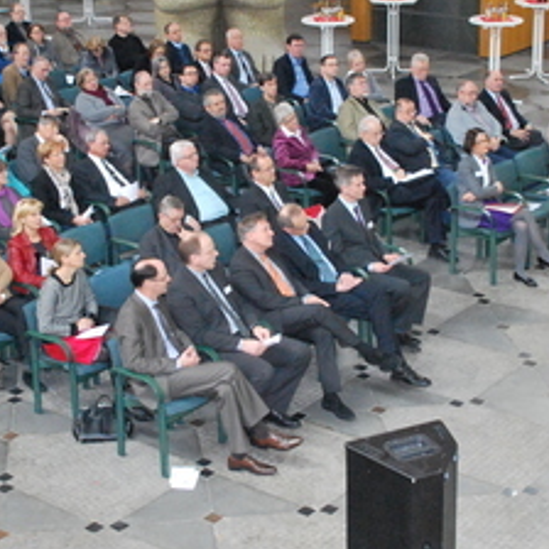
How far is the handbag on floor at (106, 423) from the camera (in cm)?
833.6
